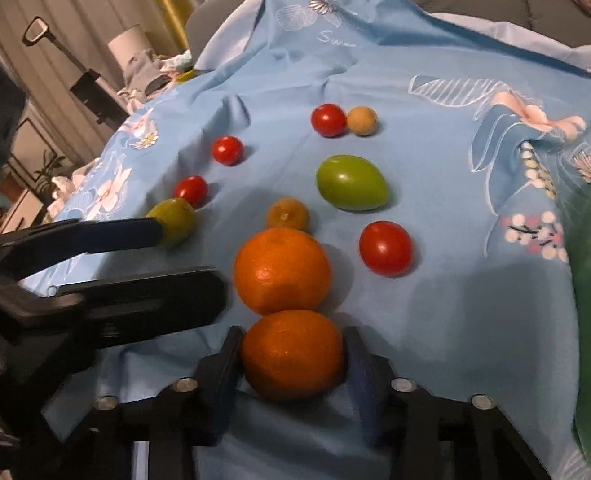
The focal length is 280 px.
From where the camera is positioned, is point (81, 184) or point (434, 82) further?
point (81, 184)

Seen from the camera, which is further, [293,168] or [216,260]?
[293,168]

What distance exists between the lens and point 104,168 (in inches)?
13.94

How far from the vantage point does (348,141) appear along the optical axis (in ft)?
0.72

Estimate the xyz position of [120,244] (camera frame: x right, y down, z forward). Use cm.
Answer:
(-10.3, 0.1, 14.0)

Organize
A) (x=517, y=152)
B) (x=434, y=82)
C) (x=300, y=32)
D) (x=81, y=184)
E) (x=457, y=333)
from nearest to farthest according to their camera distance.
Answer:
(x=457, y=333), (x=517, y=152), (x=434, y=82), (x=81, y=184), (x=300, y=32)

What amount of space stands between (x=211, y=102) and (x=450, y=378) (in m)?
0.34

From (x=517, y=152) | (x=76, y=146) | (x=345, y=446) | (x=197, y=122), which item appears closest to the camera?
(x=345, y=446)

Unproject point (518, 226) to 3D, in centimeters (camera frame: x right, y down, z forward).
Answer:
(11.3, -0.9, 10.7)

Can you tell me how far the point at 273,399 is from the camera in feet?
0.31

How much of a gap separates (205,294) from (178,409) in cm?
3.5

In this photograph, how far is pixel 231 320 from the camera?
0.478 ft

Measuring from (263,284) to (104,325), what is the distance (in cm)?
7.1

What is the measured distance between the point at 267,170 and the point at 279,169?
0.01 meters

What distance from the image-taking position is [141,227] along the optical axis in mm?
148

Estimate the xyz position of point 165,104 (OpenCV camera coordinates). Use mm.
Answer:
(-216, -231, 387)

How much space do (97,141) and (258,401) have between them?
2129 mm

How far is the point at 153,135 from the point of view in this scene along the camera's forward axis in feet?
1.16

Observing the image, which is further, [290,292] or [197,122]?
[197,122]

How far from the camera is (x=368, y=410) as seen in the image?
67mm

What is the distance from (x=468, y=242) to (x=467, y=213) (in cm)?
2.3

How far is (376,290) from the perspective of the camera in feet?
0.44

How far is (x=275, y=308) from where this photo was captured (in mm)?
114
